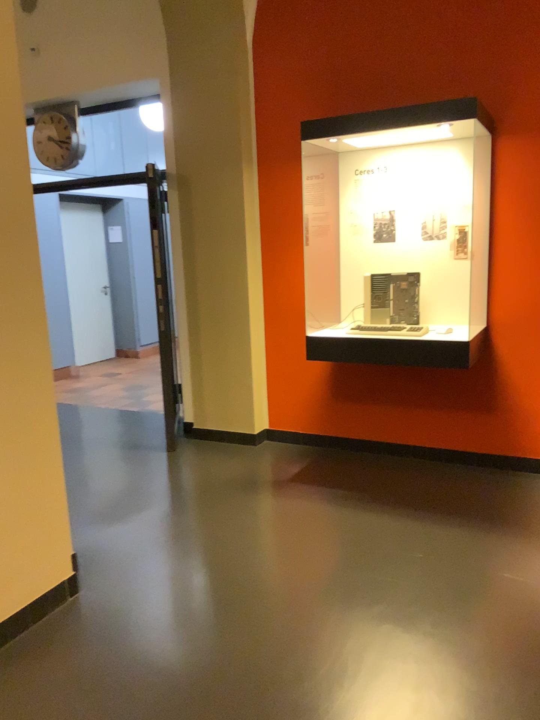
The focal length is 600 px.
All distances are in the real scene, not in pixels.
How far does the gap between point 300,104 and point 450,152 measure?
1040 mm

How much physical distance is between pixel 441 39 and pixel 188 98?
1.69 metres

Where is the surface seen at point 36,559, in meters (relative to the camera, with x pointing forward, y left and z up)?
(2.35, 0.91, -0.81)

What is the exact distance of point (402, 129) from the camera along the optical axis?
318 cm

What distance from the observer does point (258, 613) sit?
91.9 inches

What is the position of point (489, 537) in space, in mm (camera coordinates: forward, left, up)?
(2836, -1043, -875)

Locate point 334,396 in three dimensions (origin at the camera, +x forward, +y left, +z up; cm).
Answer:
(416, -46, -31)

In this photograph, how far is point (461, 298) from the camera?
11.9 feet

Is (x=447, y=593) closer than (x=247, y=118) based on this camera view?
Yes

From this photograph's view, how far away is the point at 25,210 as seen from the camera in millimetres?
2266

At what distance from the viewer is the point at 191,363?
4523mm

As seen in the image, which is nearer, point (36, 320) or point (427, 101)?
point (36, 320)

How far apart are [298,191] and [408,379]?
144cm

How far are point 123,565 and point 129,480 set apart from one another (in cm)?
105

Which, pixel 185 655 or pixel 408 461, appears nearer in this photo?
pixel 185 655

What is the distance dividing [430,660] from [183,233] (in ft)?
10.5

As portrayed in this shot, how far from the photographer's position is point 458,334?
3.24 m

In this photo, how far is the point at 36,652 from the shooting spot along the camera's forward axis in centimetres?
215

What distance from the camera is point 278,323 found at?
4.27 meters

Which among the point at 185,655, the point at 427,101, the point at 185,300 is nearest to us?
the point at 185,655

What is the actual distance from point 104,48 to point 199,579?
379cm

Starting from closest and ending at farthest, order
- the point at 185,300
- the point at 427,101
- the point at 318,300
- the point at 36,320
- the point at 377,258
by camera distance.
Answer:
the point at 36,320, the point at 427,101, the point at 377,258, the point at 318,300, the point at 185,300

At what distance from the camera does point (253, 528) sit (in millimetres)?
3045
